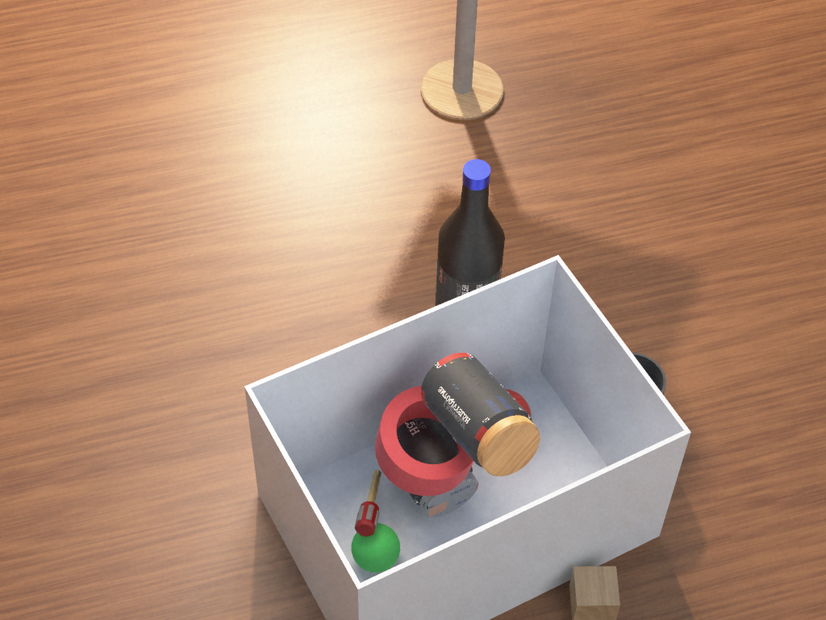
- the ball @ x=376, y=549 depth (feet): 5.5
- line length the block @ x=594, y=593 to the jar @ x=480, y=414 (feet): 0.8
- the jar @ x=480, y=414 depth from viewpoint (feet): 5.1
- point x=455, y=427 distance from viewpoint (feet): 5.2
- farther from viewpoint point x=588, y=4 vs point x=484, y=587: point x=588, y=4
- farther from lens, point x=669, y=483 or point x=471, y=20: point x=471, y=20
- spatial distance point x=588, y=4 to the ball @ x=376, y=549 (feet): 3.2
